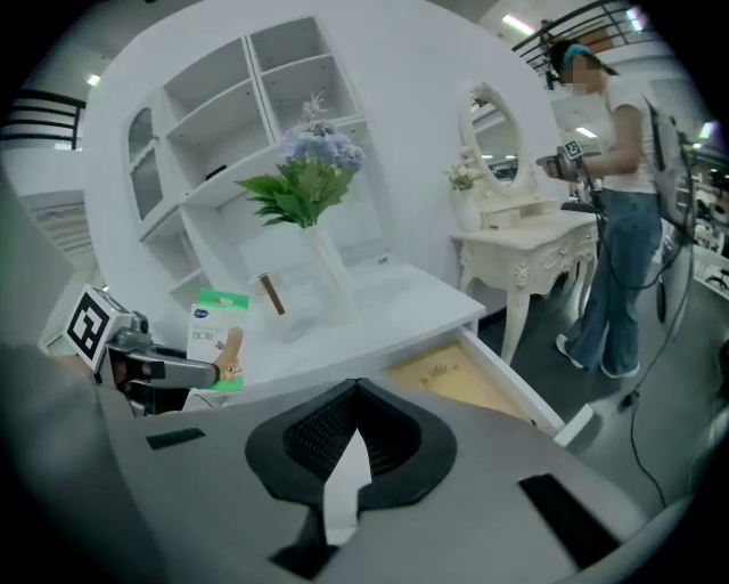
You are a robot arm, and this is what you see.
Q: What's the depth to the point at (355, 209)?
A) 1.15 m
B) 0.73 m
A: B
Q: What's the depth of the point at (338, 365) in this frame?
A) 0.16 m
B) 0.27 m
A: B
Q: I need the actual distance from the point at (391, 338) to the point at (429, 313), not the on-screen one.
A) 0.18 m
B) 0.05 m
C) 0.09 m
D) 0.35 m
A: C
